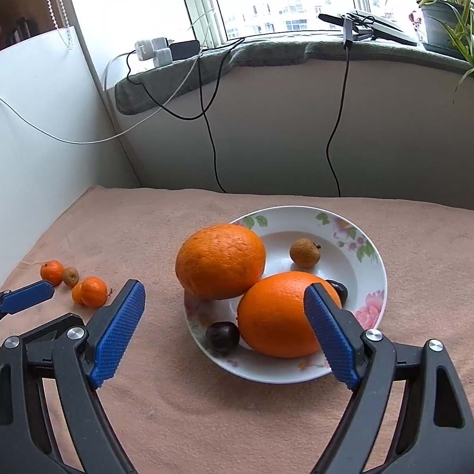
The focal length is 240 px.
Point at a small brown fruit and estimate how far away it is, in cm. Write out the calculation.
Position in the image: (304, 252)
Edges: (290, 245), (317, 263)
Size in pixels = √((317 − 290)² + (263 − 245)²) = 32 px
True size ≈ 3.1 cm
Distance = focal length × true size ÷ size in pixels = 240 × 3.1 ÷ 32 = 23.2 cm
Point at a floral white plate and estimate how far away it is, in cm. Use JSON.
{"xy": [368, 255], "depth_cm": 18.8}
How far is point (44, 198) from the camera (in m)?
0.393
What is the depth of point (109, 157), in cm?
54.4
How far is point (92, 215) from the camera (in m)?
0.409
